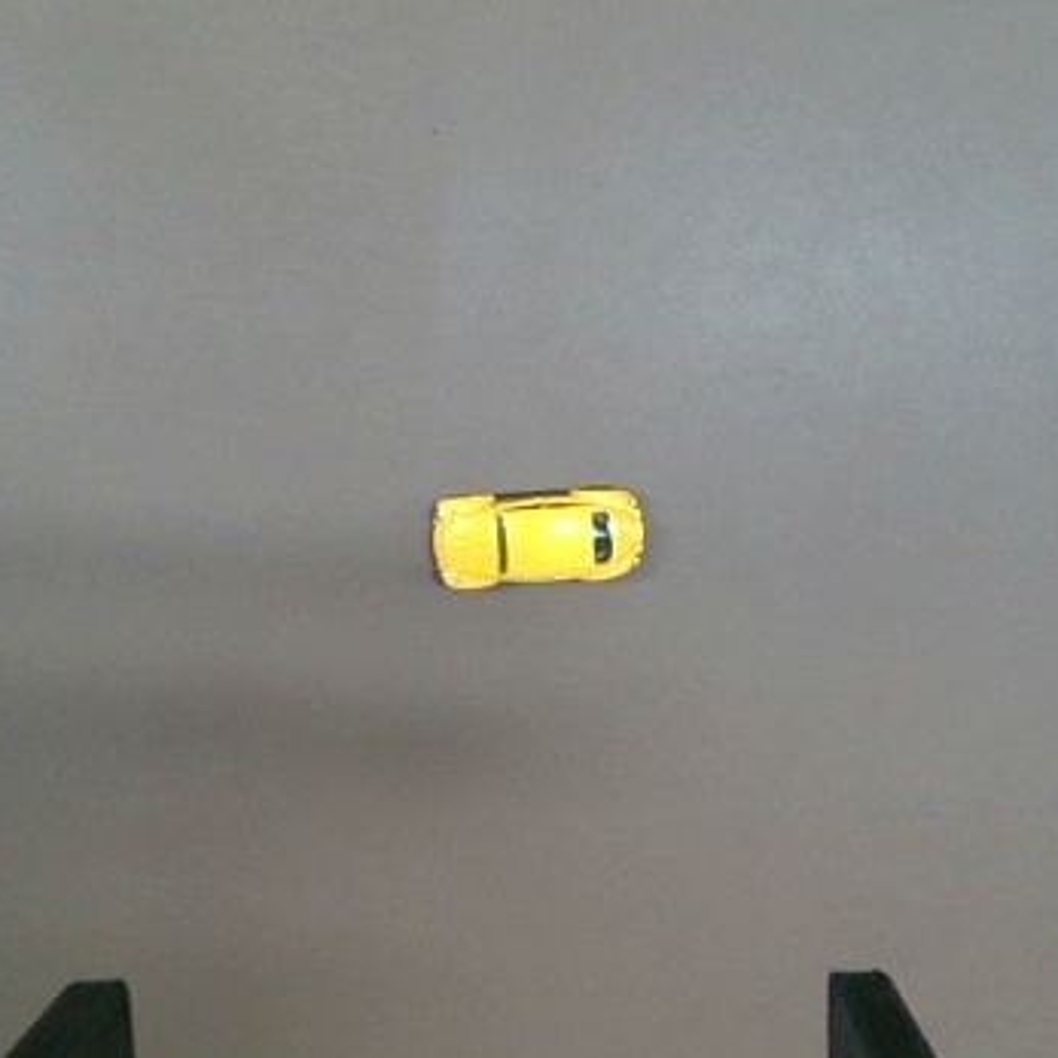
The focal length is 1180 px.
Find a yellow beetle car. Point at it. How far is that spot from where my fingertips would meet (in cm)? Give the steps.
Where the fingertips would meet: at (484, 992), depth ≈ 16.4 cm
Yellow beetle car: at (565, 535), depth ≈ 57.6 cm
Forward = object depth - fingertip depth = 57.6 - 16.4 = 41.2 cm
Right of the fingertips ≈ 1.3 cm
Down from the fingertips ≈ -7.3 cm
Total distance = √(forward² + right² + down²) = √(41.2² + 1.3² + (-7.3)²) = 41.9 cm
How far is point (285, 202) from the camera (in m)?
0.60
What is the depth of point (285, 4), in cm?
58.5
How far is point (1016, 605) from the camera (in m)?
0.61
